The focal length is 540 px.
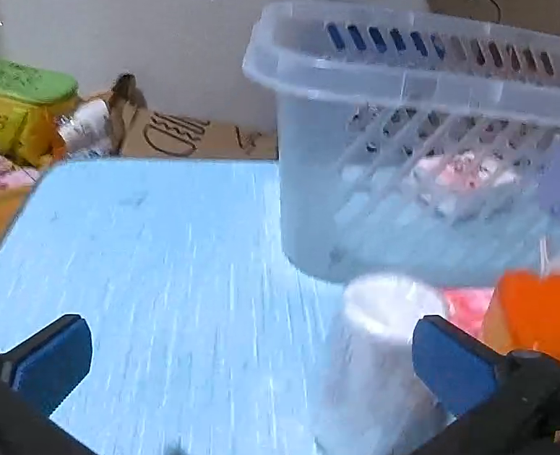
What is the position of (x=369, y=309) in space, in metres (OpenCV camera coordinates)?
(0.030, 0.028, 0.180)

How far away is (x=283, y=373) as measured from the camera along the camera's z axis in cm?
24.6

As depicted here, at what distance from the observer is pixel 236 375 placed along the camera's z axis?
24.2 centimetres

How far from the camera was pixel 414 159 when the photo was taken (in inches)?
9.97

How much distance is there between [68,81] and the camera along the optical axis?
3.287 feet

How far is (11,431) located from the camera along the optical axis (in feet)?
0.225

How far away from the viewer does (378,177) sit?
0.262 meters

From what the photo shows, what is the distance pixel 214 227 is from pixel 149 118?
0.793m

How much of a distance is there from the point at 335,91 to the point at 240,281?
0.126 m

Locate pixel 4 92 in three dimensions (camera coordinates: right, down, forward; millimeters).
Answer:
(-517, -250, 897)

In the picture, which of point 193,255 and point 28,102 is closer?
point 193,255

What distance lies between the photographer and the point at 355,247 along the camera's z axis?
0.958ft

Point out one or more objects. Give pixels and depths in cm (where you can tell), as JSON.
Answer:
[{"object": "white cup", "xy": [381, 373], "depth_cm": 17.4}, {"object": "clear plastic basket", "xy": [467, 91]}, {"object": "red-and-white carton", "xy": [460, 170], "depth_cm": 25.5}]

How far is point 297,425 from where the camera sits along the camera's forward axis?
8.68 inches

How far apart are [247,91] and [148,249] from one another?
0.802 meters

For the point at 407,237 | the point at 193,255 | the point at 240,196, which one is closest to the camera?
the point at 407,237

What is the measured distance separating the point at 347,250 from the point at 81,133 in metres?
0.836

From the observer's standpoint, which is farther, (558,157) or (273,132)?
(273,132)
